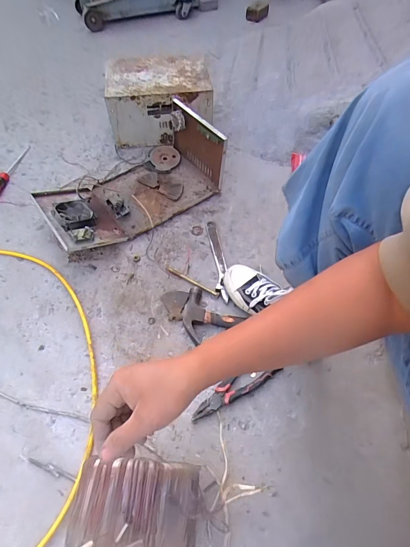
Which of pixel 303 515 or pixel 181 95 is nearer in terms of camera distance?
pixel 303 515

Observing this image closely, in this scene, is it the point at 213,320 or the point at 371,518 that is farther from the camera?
the point at 213,320

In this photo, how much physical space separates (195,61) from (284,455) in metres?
1.026

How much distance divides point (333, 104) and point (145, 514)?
3.395ft

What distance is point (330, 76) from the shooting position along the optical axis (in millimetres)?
971

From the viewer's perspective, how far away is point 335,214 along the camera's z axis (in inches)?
14.69

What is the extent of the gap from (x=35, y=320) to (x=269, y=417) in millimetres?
513

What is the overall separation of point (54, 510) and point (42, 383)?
20.6cm

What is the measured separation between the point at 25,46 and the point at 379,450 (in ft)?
5.117

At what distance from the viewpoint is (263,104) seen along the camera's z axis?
1048mm

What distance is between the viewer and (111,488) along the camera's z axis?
0.388 meters

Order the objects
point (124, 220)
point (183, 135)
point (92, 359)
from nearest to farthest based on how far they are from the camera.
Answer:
point (92, 359) → point (124, 220) → point (183, 135)

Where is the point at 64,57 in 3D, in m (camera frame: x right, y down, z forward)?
(-0.537, -0.825, 1.234)

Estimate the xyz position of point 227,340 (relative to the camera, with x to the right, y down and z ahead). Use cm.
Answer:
(2.3, 6.7, 32.2)

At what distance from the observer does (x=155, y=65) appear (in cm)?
93.3

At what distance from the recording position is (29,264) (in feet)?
2.465

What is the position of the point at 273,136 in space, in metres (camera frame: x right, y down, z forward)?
(0.208, -0.418, 0.984)

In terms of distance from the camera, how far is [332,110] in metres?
0.911

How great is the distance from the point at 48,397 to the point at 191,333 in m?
0.289

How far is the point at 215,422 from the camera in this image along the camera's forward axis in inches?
23.17

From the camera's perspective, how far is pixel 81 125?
103.4 centimetres

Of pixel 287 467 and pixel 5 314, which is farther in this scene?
pixel 5 314

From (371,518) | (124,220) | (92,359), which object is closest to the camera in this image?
(371,518)
